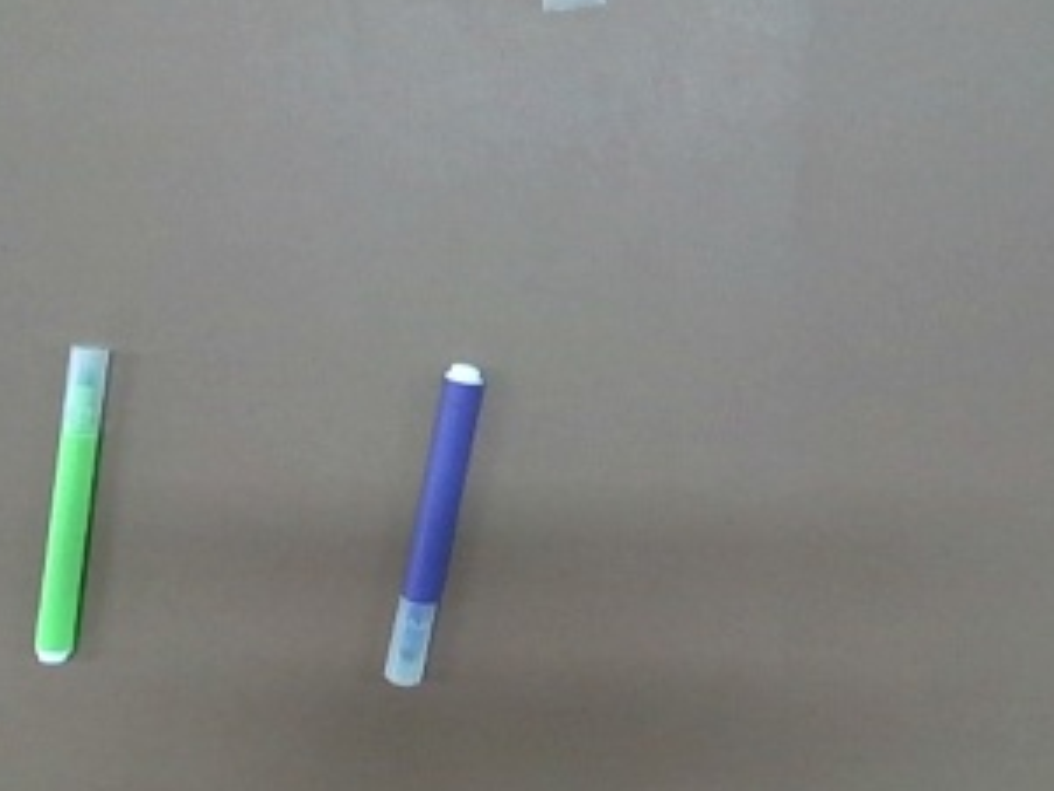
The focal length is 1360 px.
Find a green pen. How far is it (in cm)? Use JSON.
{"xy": [92, 365], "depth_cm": 55.0}
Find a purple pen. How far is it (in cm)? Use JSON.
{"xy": [463, 383], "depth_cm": 53.6}
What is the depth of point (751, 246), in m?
0.532
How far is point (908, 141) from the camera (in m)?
0.524
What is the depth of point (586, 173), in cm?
53.3
